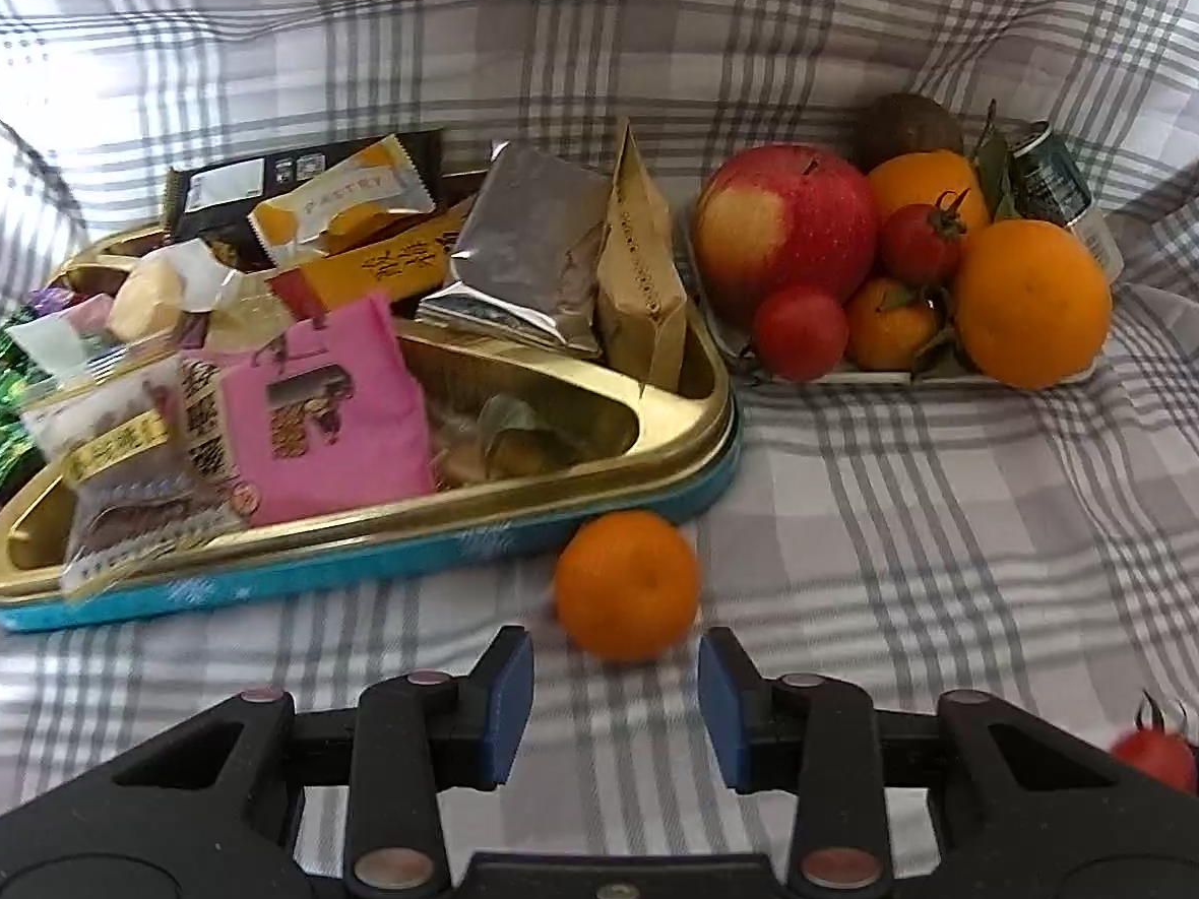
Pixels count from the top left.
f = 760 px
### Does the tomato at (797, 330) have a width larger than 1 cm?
yes

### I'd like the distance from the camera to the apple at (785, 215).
approx. 26.0 cm

